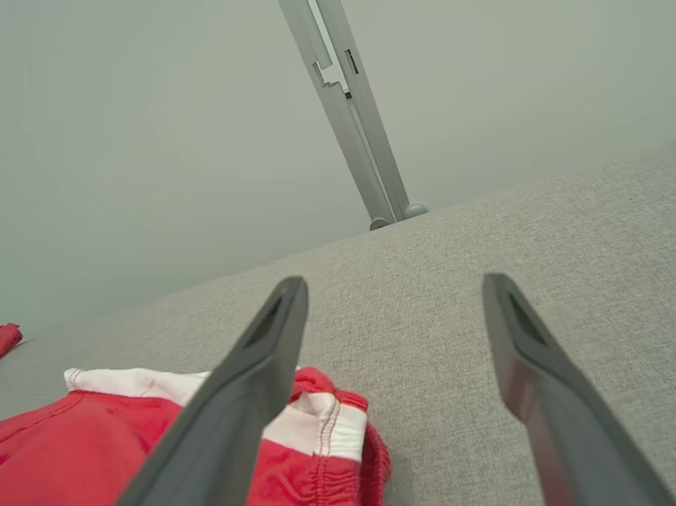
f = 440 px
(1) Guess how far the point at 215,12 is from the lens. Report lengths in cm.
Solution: Around 61.4 cm.
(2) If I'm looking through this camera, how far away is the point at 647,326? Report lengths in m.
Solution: Around 0.226 m.
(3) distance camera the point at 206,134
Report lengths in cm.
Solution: Around 70.7 cm.
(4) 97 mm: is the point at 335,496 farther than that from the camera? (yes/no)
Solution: Yes.
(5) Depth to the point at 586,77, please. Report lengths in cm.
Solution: Around 60.4 cm.
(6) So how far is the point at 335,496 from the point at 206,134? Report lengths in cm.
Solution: Around 63.8 cm.
